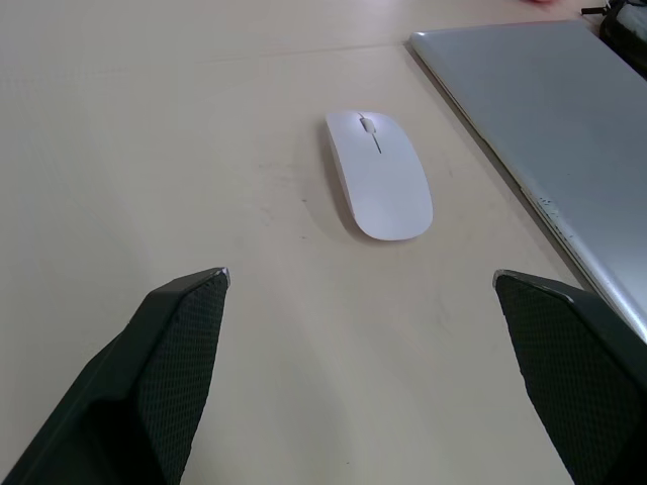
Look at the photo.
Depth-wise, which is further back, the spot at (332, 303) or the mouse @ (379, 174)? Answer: The farther one is the mouse @ (379, 174).
